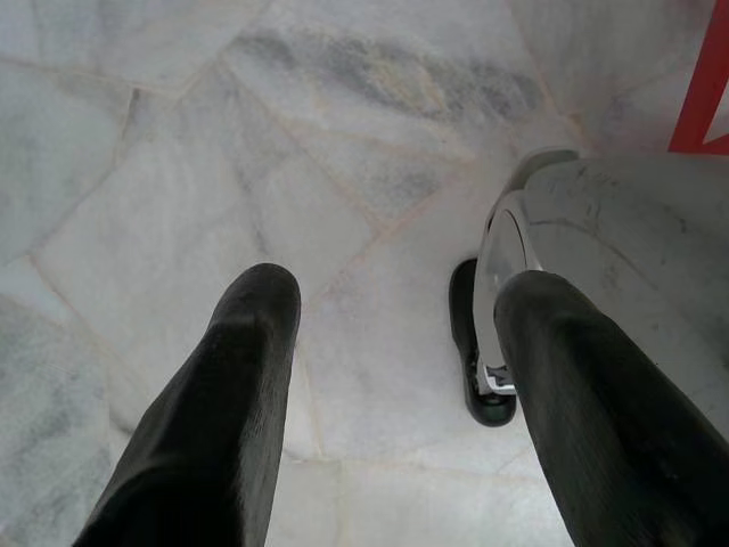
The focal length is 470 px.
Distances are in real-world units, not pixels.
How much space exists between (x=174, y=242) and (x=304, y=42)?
1.015 feet

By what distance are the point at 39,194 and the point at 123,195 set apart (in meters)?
0.128

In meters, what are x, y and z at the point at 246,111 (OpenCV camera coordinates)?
(-0.157, -0.213, 0.601)

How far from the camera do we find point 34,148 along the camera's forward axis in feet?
2.115

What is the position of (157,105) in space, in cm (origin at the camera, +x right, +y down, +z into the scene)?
(-28.0, -22.7, 61.8)

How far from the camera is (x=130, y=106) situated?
62.3 cm

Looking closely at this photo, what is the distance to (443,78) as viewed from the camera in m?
0.568

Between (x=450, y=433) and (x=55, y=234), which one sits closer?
(x=450, y=433)

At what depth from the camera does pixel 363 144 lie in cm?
58.3

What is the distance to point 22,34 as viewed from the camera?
0.643 meters

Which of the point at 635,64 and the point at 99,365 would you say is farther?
the point at 99,365

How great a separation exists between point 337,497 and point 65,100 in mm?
650

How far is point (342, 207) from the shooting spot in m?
0.589

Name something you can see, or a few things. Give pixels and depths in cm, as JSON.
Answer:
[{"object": "pale marble floor", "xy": [171, 136], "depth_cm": 61.6}]

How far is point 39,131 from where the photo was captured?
64.3cm

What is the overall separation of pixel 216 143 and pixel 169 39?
15.5cm

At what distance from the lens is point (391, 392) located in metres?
0.590

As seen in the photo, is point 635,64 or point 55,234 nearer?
point 635,64
